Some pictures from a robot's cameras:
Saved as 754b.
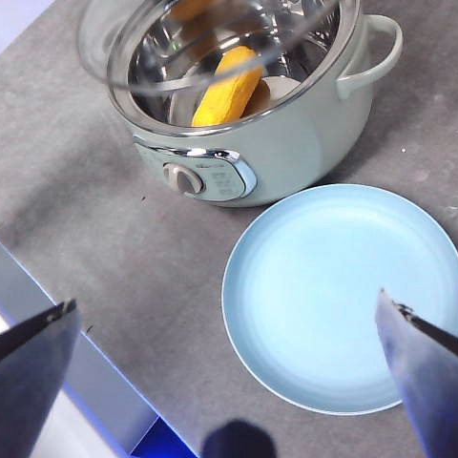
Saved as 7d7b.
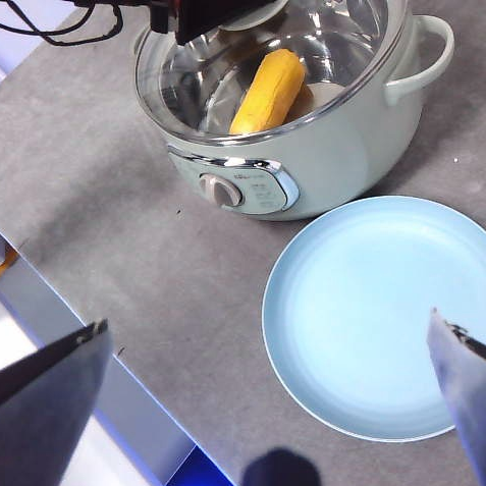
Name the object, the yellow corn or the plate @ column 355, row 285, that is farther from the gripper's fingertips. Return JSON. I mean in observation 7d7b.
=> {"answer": "yellow corn"}
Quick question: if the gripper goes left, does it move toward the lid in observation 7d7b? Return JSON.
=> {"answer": true}
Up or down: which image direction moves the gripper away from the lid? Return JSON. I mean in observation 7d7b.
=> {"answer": "down"}
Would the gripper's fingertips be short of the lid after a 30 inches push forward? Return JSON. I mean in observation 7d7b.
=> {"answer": false}
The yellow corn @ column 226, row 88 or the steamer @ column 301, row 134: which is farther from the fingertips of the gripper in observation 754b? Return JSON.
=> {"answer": "yellow corn"}
